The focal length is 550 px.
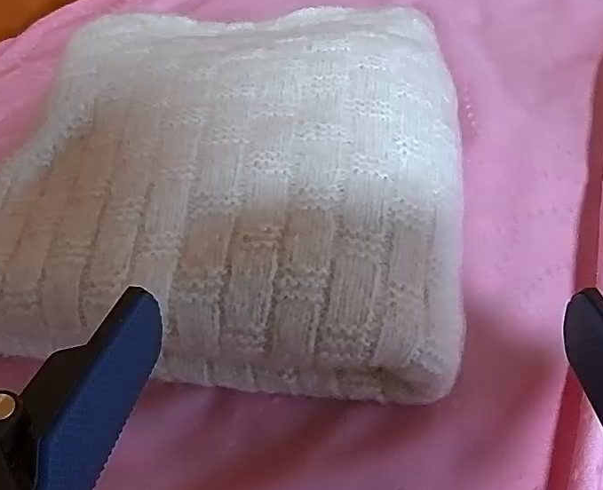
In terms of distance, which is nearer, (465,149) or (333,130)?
(333,130)

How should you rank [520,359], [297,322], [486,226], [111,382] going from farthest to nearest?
[486,226]
[520,359]
[297,322]
[111,382]

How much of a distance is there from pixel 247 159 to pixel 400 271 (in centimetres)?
7.8

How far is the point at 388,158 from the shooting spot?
22.6cm

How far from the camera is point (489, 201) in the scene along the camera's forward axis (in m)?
0.286

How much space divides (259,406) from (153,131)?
0.130 m

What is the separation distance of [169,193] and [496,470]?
17.0 centimetres

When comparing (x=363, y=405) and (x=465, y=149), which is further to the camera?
(x=465, y=149)

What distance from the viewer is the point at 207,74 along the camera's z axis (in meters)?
0.266

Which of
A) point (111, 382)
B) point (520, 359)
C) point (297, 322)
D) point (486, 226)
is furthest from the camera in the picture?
point (486, 226)

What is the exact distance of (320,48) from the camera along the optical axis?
0.274 m

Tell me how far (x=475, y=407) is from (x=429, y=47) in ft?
0.665

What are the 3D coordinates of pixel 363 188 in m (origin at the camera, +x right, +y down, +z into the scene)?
(0.024, -0.022, 0.214)

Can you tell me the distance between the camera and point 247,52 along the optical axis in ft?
0.914

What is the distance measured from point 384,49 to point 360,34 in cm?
2.2

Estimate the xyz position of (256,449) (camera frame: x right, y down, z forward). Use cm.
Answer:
(-2.0, 8.3, 21.1)

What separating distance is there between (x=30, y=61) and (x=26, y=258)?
32.0 cm

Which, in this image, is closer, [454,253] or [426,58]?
[454,253]

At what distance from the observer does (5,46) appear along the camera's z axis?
18.47 inches

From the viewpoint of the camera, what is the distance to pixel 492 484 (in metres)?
0.190

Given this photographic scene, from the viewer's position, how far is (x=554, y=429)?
0.200 m

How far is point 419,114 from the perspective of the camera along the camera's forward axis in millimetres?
248

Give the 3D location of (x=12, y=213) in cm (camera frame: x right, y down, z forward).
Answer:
(-13.0, -0.9, 22.2)
